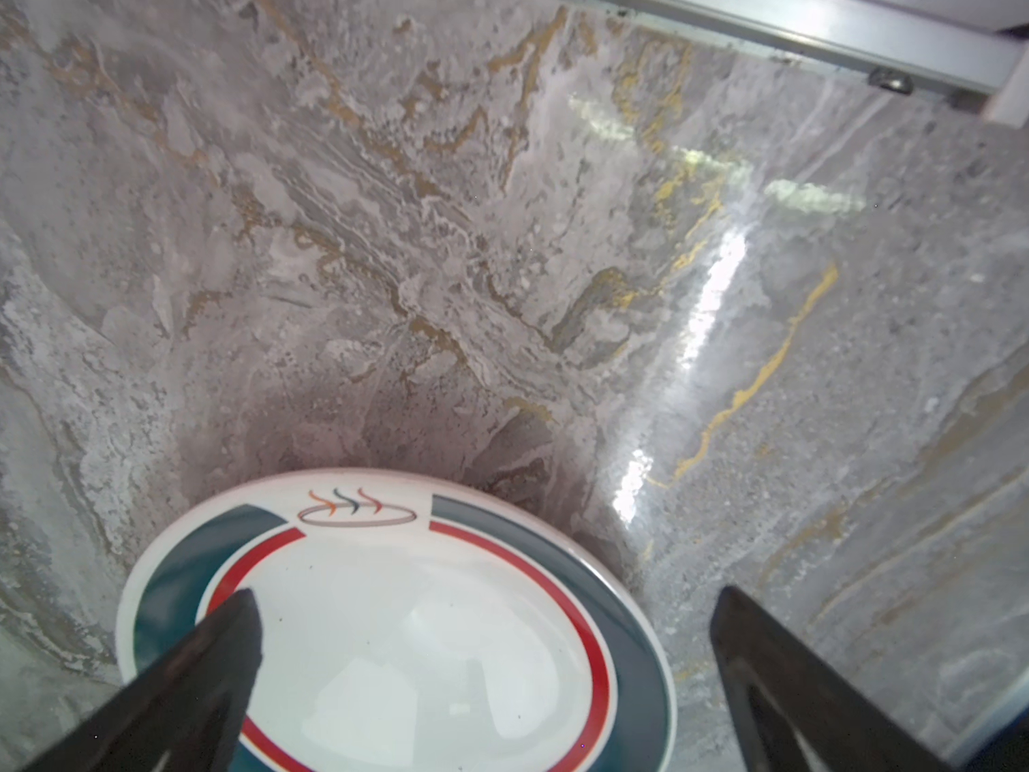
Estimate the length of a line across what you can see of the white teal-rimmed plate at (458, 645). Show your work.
True size ≈ 16.1 cm
Edge pixels: (117, 620), (646, 620)
Size in the image = 646 − 117 = 529 px
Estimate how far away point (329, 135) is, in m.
0.107
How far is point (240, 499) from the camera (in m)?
0.123
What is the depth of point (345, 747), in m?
0.184
